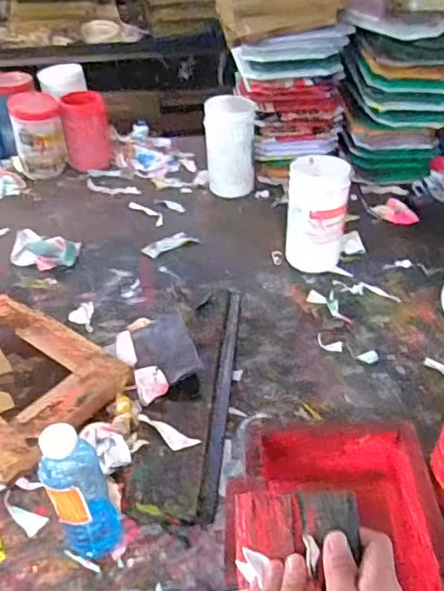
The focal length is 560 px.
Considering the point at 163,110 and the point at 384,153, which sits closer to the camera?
the point at 384,153

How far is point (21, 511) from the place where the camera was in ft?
2.118

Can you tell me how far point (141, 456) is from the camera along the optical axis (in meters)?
0.683

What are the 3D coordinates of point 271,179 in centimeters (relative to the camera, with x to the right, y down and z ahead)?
(10.9, -25.1, 124.8)

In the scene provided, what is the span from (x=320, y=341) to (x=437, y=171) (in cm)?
58.9

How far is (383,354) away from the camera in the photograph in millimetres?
834

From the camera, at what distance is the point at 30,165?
124.8cm

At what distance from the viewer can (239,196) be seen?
119.6 centimetres

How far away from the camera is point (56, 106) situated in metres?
1.224

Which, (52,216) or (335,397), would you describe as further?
(52,216)

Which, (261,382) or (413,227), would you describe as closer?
(261,382)

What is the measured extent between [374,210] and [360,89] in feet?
0.858

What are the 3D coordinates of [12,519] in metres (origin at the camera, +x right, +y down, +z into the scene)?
(-0.240, 0.258, 0.637)

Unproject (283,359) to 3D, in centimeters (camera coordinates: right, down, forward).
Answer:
(9.2, 9.6, 82.5)

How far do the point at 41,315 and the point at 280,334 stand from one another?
35.7 cm

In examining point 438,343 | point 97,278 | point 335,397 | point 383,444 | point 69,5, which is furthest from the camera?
point 69,5

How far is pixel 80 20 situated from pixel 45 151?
0.817 meters

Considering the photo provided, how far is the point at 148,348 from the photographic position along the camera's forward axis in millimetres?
815

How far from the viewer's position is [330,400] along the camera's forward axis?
0.762 meters

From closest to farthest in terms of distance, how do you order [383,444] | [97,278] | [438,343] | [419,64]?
[383,444], [438,343], [97,278], [419,64]

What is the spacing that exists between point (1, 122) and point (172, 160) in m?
0.381

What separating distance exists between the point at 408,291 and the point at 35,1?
4.950 feet

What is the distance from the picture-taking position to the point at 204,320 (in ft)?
2.837
